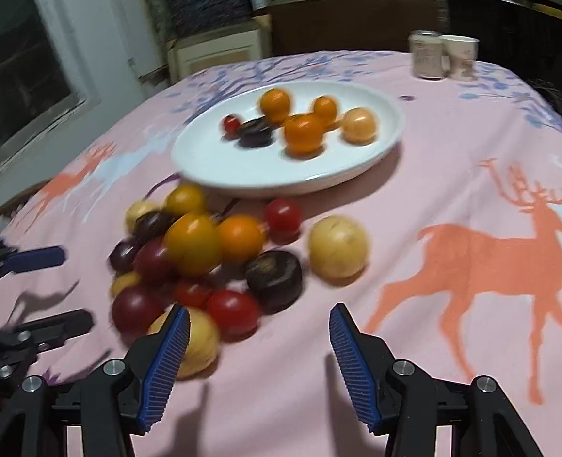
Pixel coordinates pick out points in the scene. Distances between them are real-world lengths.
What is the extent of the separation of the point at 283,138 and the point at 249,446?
26.5cm

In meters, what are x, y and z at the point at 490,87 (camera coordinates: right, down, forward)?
(0.384, -0.254, 0.396)

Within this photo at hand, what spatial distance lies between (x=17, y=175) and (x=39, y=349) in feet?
4.37

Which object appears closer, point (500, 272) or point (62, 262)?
point (500, 272)

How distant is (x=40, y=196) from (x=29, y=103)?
1122 millimetres

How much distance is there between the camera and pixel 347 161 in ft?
0.92

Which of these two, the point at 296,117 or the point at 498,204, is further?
the point at 296,117

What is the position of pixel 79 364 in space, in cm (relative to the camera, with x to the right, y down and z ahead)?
(-14.4, 9.8, 16.3)

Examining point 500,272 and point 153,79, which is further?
point 153,79

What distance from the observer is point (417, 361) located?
14.0 cm

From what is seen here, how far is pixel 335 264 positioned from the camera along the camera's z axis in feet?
0.59

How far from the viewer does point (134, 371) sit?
0.07m

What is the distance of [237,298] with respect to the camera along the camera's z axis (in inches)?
6.65

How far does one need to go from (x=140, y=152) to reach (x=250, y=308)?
1.120 ft

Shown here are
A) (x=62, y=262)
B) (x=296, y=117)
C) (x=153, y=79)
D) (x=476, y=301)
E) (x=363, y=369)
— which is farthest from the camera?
(x=153, y=79)

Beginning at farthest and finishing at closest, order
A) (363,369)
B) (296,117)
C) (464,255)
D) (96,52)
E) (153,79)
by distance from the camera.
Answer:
1. (153,79)
2. (96,52)
3. (296,117)
4. (464,255)
5. (363,369)

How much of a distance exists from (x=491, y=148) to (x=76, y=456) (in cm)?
44.9

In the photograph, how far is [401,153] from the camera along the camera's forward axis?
0.948ft

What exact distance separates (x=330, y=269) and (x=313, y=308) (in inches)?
1.03

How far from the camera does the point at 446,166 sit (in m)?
0.26

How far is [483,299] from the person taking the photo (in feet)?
0.52

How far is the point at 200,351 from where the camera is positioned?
0.14 m

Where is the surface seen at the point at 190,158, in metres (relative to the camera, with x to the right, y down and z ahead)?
(-0.101, -0.078, 0.318)
